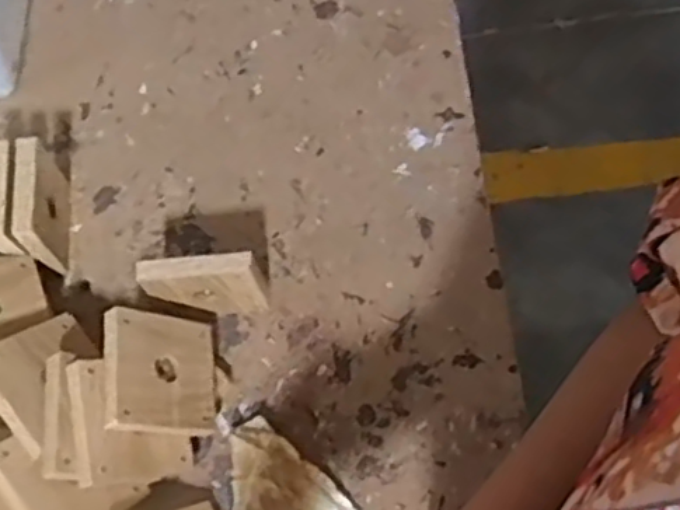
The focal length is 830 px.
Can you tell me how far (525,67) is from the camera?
1.83 meters

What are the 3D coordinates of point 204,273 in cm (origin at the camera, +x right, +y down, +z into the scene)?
(-9.8, 1.4, 60.5)

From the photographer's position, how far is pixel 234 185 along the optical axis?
2.401 feet

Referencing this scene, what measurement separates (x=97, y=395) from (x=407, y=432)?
0.22 metres

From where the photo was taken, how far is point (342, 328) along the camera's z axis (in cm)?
65.9

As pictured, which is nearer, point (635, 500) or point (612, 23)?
point (635, 500)

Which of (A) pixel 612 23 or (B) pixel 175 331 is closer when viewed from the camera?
(B) pixel 175 331

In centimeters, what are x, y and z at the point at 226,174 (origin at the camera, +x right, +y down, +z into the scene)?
(-10.0, -7.1, 73.7)

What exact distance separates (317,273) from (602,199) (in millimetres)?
1058

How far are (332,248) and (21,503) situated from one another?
0.968ft

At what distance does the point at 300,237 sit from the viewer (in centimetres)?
70.0

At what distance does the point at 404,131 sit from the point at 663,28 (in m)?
1.32

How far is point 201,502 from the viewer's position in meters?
0.61

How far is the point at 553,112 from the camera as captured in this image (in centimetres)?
184.4

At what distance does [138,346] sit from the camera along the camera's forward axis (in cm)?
58.6

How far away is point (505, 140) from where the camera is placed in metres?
1.90

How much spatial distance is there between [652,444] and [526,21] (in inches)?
66.50

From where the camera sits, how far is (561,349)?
4.772 ft

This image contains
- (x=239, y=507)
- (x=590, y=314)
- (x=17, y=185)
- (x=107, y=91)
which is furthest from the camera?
(x=590, y=314)

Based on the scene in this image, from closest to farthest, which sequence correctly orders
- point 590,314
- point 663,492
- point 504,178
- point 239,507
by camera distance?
point 663,492 < point 239,507 < point 590,314 < point 504,178

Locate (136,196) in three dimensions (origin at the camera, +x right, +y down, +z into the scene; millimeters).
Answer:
(-176, -50, 730)

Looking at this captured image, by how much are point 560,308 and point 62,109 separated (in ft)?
3.36

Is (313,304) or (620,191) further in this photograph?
(620,191)
